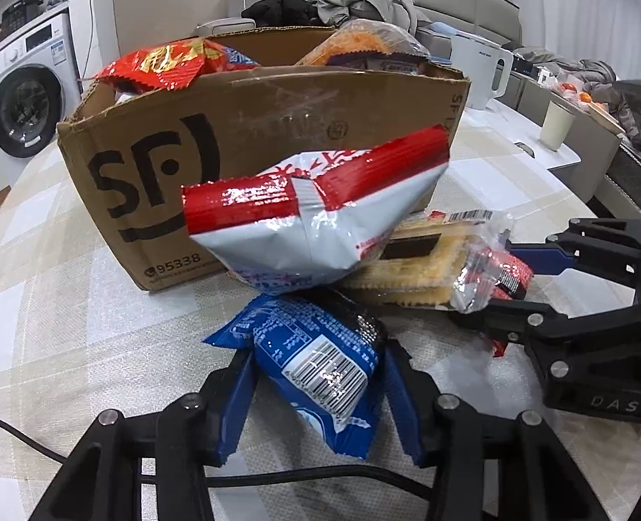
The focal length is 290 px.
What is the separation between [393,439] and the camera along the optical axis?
100mm

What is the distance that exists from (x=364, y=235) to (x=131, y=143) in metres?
0.091

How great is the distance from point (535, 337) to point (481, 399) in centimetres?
4.2

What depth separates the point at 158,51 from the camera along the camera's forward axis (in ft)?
0.276

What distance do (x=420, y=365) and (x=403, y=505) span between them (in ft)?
0.206

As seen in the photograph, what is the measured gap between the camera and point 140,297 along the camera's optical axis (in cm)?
14.5

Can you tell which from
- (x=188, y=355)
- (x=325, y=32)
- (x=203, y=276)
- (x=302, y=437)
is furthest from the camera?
(x=325, y=32)

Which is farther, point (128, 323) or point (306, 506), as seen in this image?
point (128, 323)

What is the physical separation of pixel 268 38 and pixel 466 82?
0.578 feet

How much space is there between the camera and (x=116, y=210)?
104mm

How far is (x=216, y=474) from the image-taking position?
0.287 ft

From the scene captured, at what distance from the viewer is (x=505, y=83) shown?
66.4 centimetres

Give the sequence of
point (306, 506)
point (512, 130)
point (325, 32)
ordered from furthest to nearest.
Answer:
1. point (512, 130)
2. point (325, 32)
3. point (306, 506)

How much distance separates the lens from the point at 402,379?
0.080 metres

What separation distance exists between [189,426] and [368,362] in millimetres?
58

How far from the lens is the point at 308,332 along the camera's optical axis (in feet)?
0.293

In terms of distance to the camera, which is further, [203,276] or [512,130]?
[512,130]

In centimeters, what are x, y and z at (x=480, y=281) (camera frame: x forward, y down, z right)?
(9.4, 0.7, 5.7)

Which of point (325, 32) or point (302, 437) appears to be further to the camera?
point (325, 32)

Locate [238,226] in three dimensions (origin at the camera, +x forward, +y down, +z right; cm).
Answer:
(7.1, -0.9, -2.0)

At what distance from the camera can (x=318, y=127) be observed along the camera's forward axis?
112 millimetres

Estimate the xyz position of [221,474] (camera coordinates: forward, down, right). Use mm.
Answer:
(87, 83, -39)

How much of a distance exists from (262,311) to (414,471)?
0.088 m
